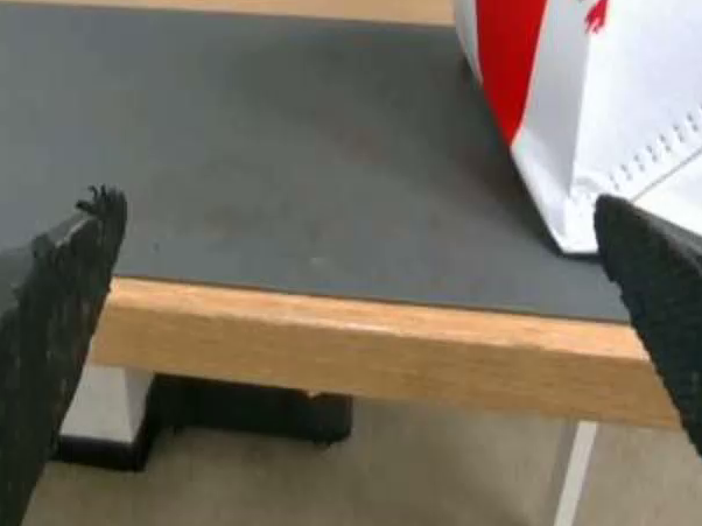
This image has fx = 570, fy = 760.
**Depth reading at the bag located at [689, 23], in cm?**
21.5 cm from the camera.

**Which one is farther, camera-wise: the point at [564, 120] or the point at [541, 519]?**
The farther one is the point at [541, 519].

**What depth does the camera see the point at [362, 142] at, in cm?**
Maybe 33.9 cm.

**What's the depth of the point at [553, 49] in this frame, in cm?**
Looks like 23.0 cm.

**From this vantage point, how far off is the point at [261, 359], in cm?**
Around 22.8 cm.

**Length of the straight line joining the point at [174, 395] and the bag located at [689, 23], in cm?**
Roughly 116.7 cm in a straight line.

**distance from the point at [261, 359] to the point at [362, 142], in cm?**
Somewhere around 14.5 cm.

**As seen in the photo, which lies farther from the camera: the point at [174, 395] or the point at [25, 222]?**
The point at [174, 395] is farther.

